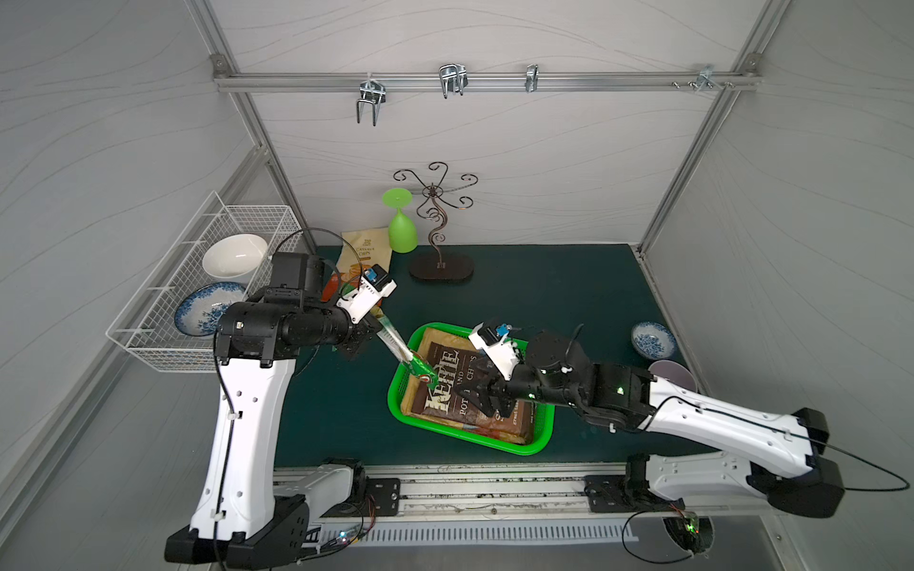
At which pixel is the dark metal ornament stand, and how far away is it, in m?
(439, 266), 1.167 m
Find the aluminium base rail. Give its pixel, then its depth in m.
(545, 505), 0.742 m
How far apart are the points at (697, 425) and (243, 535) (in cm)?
52.5
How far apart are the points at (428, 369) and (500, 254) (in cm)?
67.8
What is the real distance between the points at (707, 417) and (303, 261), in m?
0.553
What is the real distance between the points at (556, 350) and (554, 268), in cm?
77.1
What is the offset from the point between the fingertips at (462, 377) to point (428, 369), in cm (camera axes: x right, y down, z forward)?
-6.1, -1.4, -0.1
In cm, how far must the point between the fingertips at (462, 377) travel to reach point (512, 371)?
11.1
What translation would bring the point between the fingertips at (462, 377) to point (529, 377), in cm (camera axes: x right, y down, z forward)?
10.4, -2.5, -9.1
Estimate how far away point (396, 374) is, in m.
0.833
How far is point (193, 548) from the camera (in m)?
0.345
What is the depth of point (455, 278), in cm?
114.0
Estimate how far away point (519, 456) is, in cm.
72.9
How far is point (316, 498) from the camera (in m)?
0.522
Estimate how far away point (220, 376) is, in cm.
37.7
